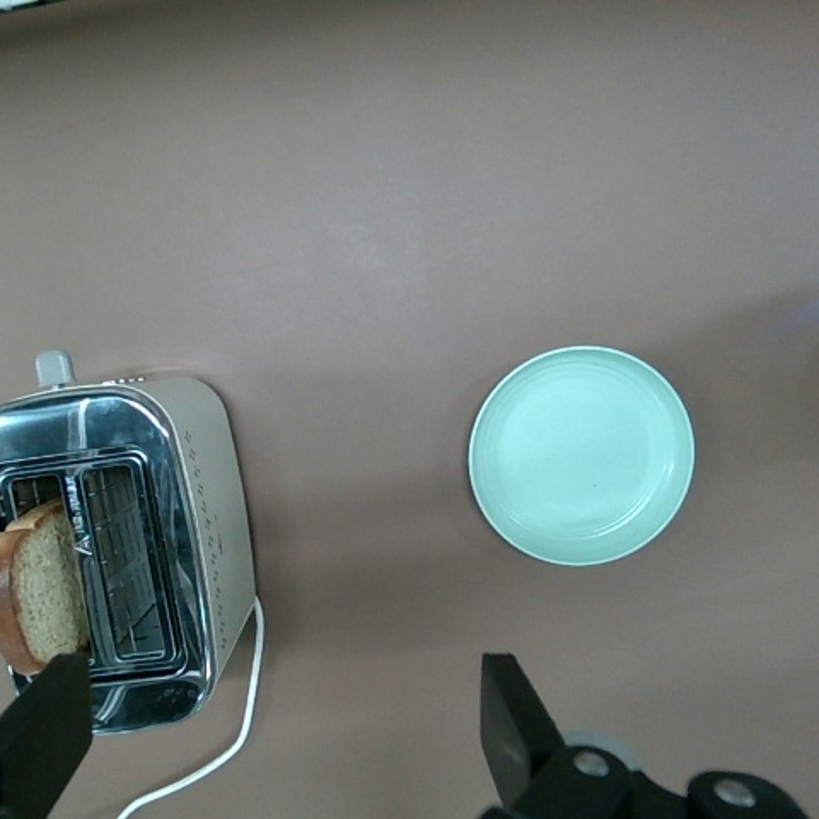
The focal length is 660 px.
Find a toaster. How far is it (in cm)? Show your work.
Pixel: (133, 453)
Endpoints: (90, 385), (147, 727)
Size in pixels = √((147 − 90)² + (727 − 385)²) = 347 px
True size ≈ 24.5 cm
Depth = focal length × true size / size in pixels = 660 × 24.5 / 347 = 46.6 cm
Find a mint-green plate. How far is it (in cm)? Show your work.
Pixel: (582, 439)
Endpoints: (470, 456), (693, 456)
Size in pixels = 693 − 470 = 223 px
True size ≈ 19.8 cm
Depth = focal length × true size / size in pixels = 660 × 19.8 / 223 = 58.6 cm
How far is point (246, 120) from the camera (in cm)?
59.5
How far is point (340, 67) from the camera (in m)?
0.585
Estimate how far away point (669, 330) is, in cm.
59.2
